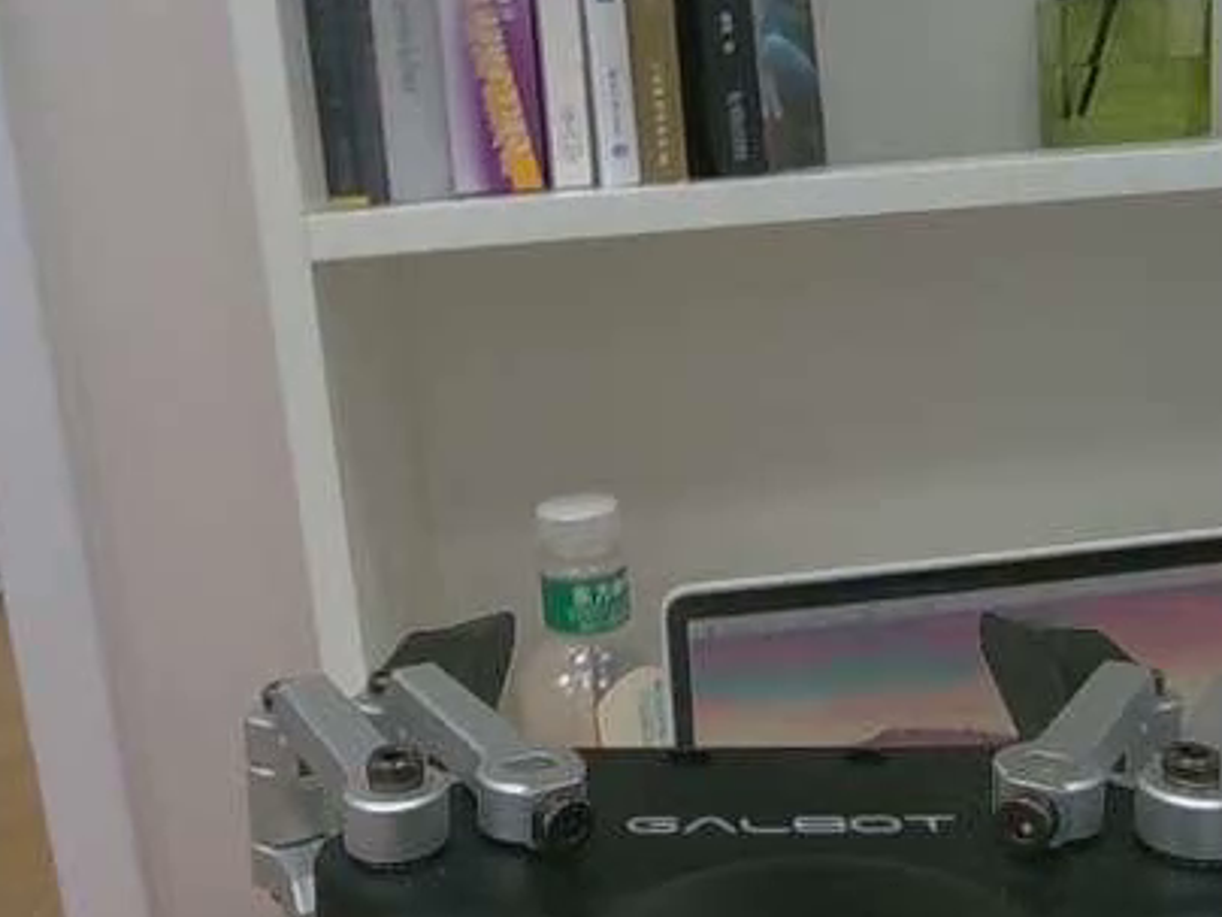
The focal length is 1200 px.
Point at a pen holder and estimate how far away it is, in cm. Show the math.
Location: (1120, 43)
Edges: (1039, 42), (1211, 42)
Span in pixels = 1211 − 1039 = 172 px
Actual span ≈ 9.8 cm
Distance = focal length × actual span ÷ span in pixels = 1200 × 9.8 ÷ 172 = 68.4 cm
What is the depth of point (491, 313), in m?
0.712
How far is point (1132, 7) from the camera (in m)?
0.684
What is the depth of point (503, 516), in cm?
73.4
